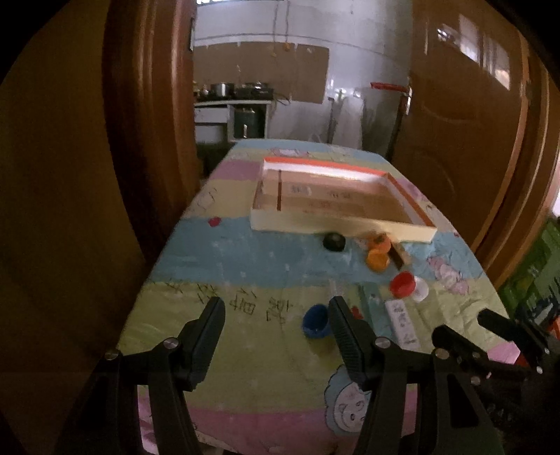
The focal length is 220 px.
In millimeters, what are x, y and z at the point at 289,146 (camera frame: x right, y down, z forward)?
(37, -316, 645)

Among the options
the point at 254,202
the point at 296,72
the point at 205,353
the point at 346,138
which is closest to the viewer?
the point at 205,353

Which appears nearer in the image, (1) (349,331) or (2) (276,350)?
(1) (349,331)

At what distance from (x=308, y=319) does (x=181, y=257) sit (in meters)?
0.161

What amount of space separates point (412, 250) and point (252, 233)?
0.241 meters

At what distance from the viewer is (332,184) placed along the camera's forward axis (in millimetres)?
408

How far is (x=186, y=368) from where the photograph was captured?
0.063m

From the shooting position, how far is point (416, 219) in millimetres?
337

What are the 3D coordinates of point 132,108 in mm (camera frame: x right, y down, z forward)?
(-172, -162, 173)

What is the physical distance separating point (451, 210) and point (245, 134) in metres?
1.657

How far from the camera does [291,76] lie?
64.95 inches

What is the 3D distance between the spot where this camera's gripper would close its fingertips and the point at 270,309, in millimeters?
76

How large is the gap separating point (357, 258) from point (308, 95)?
215.7 centimetres

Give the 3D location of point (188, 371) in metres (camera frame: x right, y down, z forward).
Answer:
(-0.032, 0.045, 0.062)

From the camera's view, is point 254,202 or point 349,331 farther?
point 254,202

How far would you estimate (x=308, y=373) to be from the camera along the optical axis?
15.5 cm

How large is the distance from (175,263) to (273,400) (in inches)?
7.20

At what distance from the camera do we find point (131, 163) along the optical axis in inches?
8.41

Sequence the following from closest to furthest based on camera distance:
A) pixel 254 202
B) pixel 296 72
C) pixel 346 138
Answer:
pixel 254 202, pixel 346 138, pixel 296 72

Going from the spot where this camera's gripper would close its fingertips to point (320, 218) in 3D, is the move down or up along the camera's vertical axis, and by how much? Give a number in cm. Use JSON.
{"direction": "up", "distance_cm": 6.9}

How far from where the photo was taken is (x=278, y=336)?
179 mm

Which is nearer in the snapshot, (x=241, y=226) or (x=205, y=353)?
(x=205, y=353)

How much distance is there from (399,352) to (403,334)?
0.453ft

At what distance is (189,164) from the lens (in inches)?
12.66

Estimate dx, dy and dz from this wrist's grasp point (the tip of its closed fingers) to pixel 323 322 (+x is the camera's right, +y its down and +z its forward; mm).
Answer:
(41, 36, 53)

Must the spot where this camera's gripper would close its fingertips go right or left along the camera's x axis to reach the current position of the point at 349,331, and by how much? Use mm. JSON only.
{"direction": "right", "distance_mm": 32}

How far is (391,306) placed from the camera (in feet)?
0.643
